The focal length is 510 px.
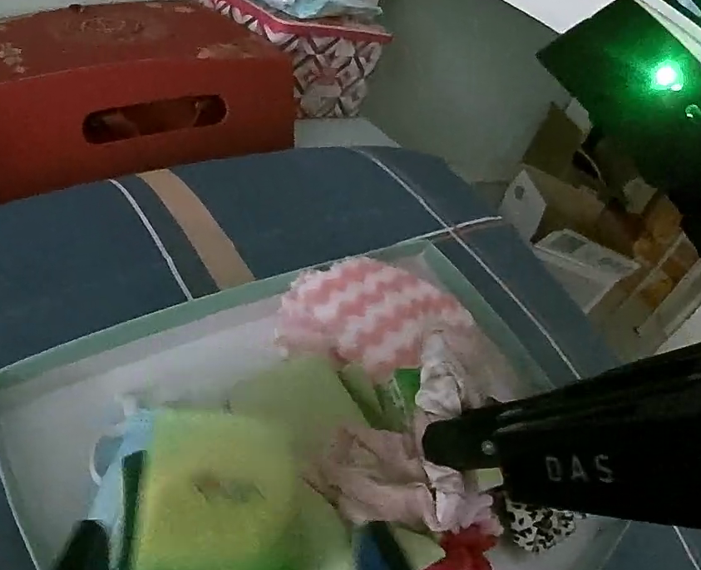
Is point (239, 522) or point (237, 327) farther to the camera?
point (237, 327)

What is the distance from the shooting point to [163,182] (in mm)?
364

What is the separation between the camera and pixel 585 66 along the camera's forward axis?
9.1cm

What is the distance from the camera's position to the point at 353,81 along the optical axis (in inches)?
26.93

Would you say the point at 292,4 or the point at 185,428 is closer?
the point at 185,428

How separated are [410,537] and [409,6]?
3.246 ft

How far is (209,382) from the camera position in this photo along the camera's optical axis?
0.24 m

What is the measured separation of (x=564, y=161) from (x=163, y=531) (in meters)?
1.64

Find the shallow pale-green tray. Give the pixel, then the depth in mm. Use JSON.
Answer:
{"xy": [100, 349], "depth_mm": 217}

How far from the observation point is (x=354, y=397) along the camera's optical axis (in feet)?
0.81

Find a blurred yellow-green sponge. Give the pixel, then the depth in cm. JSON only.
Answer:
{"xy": [208, 520], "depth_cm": 12.6}

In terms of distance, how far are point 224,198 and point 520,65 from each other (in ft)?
4.00

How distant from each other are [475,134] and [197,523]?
1.40 metres

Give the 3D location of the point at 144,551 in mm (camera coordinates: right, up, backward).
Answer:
(-53, -70, -114)

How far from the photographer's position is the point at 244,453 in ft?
0.48

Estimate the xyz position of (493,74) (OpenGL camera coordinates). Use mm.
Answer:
(394, 560, -1238)

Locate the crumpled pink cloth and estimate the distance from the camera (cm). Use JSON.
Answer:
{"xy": [366, 487], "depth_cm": 19.0}

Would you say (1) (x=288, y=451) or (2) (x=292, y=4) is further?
(2) (x=292, y=4)

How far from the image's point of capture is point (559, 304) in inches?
16.79

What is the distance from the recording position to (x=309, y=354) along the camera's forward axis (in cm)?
26.6
